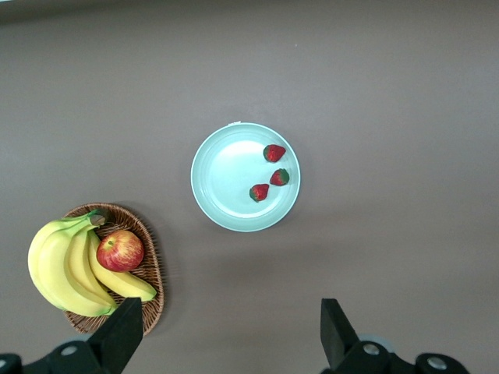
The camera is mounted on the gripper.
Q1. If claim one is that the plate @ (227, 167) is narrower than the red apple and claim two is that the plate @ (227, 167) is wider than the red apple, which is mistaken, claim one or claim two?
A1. Claim one.

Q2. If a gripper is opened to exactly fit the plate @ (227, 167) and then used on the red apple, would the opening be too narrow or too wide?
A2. Too wide.

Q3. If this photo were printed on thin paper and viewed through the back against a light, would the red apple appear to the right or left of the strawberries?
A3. Right.

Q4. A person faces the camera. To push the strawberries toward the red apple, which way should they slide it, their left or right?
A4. Right.

